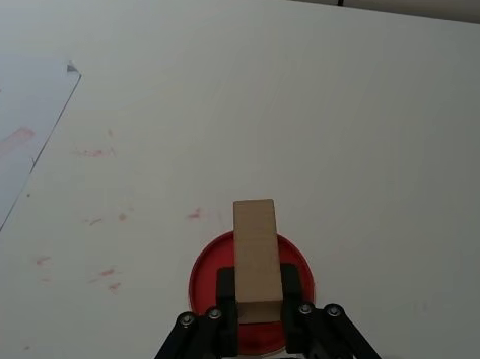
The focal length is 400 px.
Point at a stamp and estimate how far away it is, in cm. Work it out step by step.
Pixel: (255, 260)
Endpoints: (254, 200), (260, 322)
Size in the image = sqrt((260 - 254)^2 + (322 - 200)^2) = 122 px
Real size: about 5.0 cm
Depth = focal length * real size / size in the image = 400 * 5.0 / 122 = 16.4 cm
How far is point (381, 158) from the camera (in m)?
0.26
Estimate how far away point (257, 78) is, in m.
0.30
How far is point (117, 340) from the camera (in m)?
0.20
